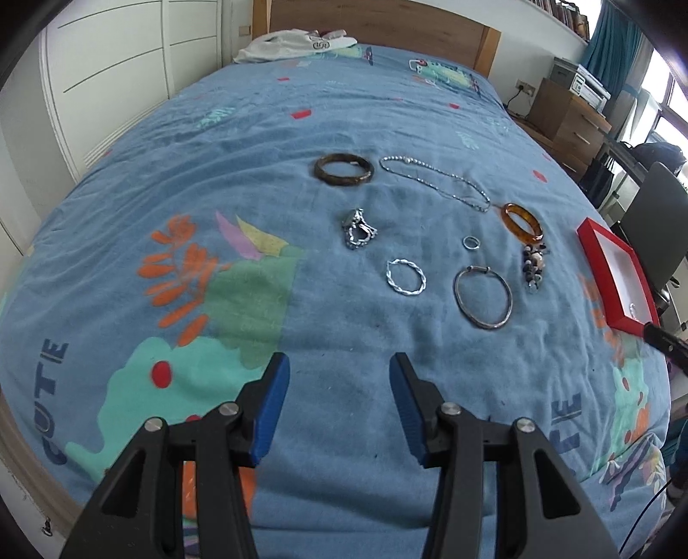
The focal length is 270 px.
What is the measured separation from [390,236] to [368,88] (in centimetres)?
62.2

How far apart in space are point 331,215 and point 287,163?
0.110 m

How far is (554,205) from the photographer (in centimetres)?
37.4

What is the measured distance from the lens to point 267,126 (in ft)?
1.206

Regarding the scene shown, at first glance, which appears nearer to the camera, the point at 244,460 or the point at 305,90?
the point at 244,460

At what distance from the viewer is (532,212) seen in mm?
329

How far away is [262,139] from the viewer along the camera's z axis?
33.7 cm

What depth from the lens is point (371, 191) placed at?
0.292m

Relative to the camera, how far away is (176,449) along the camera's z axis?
6.0cm

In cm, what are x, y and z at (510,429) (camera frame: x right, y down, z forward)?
(5.7, 4.7, 6.6)

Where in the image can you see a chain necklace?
(434, 181)

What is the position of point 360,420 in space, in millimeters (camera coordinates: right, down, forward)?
(14, 92, 170)

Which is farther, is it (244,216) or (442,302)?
(244,216)

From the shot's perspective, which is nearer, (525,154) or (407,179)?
(407,179)

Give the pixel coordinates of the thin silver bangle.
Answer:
(483, 297)

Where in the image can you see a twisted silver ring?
[405, 276]

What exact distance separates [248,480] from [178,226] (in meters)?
0.252

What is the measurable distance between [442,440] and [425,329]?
0.152 m

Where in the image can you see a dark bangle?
(343, 169)

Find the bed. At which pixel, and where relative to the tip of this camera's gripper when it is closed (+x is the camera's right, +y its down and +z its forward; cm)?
(129, 181), offset (-33.8, -20.8, 16.4)

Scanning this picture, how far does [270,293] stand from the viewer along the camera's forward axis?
0.215 m

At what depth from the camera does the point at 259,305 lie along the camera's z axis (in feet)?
0.685
